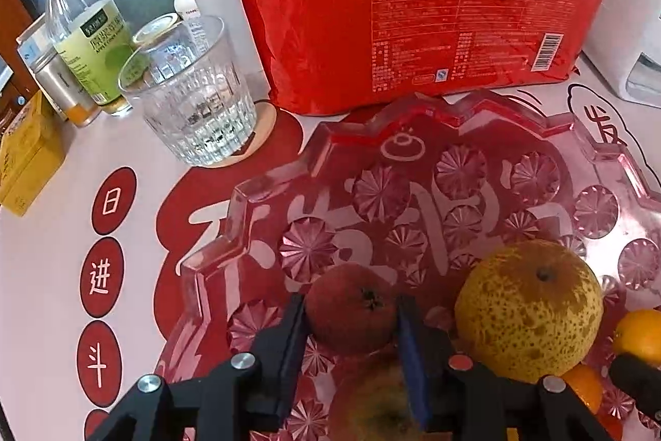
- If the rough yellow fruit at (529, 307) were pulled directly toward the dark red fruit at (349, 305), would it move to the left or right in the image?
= left
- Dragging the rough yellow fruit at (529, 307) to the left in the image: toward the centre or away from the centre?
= toward the centre
